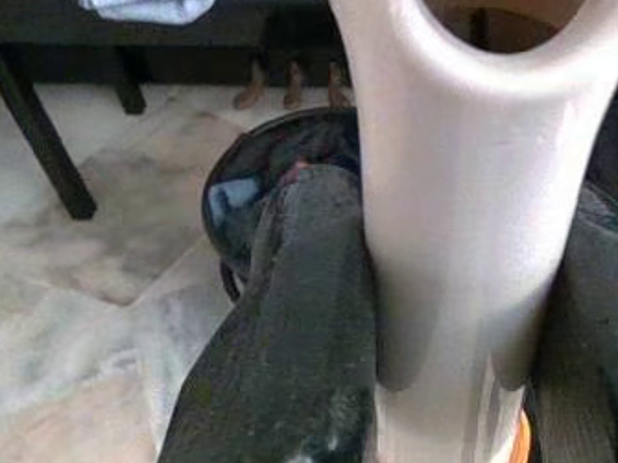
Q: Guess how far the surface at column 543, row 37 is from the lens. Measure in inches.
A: 2.4 in
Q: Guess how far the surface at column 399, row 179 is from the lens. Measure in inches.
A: 2.7 in
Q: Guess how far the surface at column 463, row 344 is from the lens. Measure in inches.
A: 3.1 in
